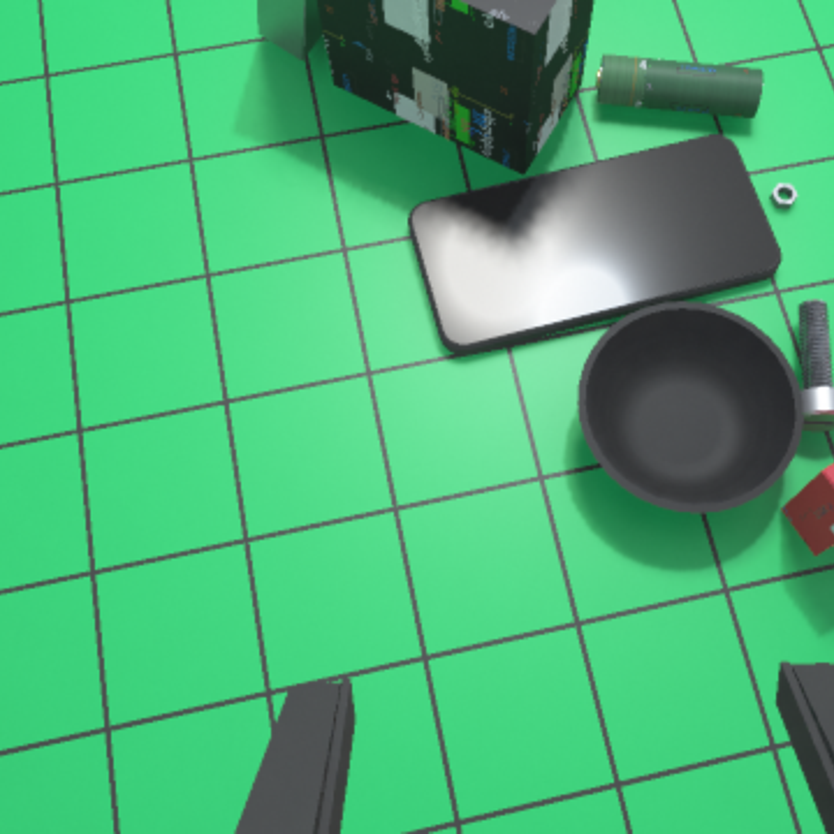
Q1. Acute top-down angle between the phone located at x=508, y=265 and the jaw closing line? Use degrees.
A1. 13

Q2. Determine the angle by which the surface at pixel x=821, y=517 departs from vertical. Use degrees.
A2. 0

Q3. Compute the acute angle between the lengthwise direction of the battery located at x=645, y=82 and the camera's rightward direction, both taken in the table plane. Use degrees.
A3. 7

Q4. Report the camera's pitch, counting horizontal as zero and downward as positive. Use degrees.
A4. 70

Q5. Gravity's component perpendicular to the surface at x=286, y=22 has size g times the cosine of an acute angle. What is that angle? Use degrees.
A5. 90

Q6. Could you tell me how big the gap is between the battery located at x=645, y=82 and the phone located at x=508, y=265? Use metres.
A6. 0.010

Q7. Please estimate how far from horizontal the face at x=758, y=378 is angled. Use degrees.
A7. 56

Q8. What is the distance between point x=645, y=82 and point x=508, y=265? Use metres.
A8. 0.103

